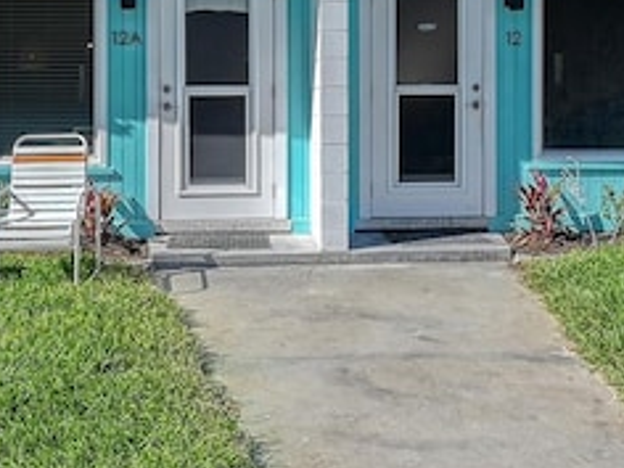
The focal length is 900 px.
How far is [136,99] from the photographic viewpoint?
7.02 meters

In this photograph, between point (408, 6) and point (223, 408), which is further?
point (408, 6)

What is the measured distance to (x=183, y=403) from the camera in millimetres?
4030

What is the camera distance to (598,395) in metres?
4.58

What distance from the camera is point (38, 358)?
14.3 ft

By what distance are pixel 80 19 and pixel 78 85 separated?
0.53 m

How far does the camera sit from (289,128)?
23.6 ft

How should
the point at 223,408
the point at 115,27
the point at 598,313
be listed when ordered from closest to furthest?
the point at 223,408
the point at 598,313
the point at 115,27

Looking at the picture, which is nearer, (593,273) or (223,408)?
(223,408)

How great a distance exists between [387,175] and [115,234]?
88.1 inches

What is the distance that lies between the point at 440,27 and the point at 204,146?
84.8 inches

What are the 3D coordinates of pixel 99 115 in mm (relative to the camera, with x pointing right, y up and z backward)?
(-1695, 944, -6992)

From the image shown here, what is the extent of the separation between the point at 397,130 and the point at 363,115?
1.06 feet

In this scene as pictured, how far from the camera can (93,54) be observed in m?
6.92

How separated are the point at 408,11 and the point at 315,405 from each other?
4015 mm

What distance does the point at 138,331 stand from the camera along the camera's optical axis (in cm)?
481

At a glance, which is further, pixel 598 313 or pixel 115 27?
pixel 115 27

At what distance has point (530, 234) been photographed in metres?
7.39

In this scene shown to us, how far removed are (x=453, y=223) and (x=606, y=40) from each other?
1965mm

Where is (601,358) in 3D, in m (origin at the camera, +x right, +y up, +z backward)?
(1.46, -0.61, -4.92)

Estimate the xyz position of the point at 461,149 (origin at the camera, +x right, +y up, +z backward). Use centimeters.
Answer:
(120, 71, -747)

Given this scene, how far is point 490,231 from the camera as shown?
24.5 feet

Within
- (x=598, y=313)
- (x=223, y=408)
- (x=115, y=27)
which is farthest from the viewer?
(x=115, y=27)
